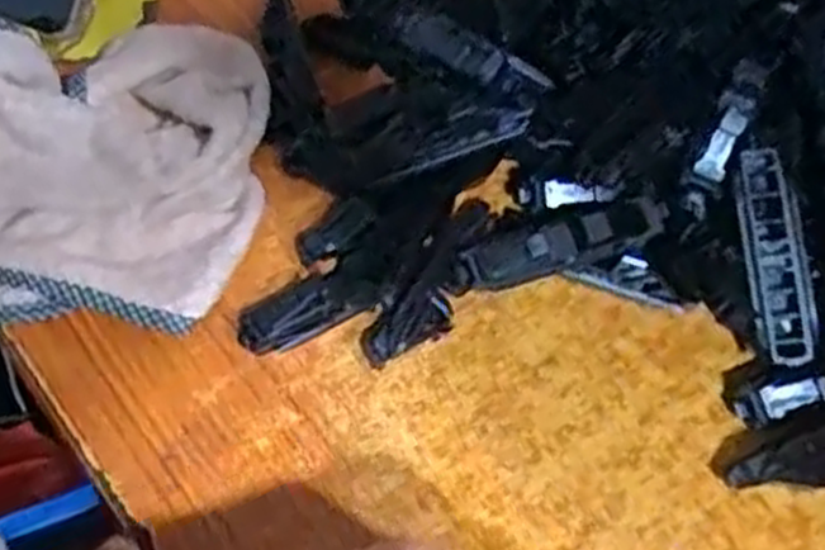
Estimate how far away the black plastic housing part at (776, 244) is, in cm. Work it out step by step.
Edge pixels: (757, 148), (795, 368)
Real span ≈ 7.9 cm
Span in pixels = √((795 − 757)² + (368 − 148)²) = 223 px
Focal length ≈ 1010 px
Distance = focal length × real span / span in pixels = 1010 × 7.9 / 223 = 35.8 cm
